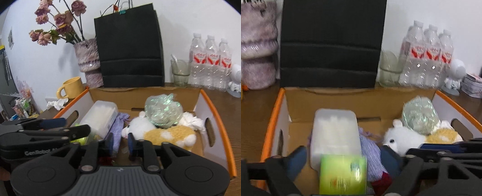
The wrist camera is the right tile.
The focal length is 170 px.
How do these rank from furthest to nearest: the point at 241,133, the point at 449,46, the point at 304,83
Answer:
the point at 449,46 > the point at 304,83 > the point at 241,133

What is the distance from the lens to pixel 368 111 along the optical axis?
1.104 feet

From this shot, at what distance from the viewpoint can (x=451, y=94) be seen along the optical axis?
0.585 m

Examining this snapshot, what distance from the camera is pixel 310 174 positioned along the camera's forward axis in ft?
0.668

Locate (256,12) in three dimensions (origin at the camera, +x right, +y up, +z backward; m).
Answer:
(-0.244, 0.210, -0.308)

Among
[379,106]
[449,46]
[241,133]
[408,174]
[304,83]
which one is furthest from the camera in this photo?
[449,46]

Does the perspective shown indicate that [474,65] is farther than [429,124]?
Yes

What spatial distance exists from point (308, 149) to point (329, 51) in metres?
0.250

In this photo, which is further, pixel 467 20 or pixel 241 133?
pixel 467 20

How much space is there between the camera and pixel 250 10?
298 millimetres

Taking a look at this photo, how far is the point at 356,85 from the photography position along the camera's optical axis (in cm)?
44.8

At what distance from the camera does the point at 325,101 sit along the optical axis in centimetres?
30.0

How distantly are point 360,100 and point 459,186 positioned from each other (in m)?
0.266

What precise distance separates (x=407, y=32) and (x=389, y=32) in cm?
6.5

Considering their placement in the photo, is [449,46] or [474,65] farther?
[474,65]

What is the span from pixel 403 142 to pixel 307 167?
13.9 centimetres

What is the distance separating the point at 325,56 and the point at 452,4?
1.681 feet

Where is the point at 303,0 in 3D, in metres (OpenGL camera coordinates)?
(-0.130, 0.236, -0.336)

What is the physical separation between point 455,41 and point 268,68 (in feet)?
2.192

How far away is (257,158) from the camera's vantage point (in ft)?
0.682

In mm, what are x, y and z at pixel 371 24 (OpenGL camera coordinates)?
(27, 180, -386)

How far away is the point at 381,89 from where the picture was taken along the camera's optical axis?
324 millimetres

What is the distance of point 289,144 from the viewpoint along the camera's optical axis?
248mm
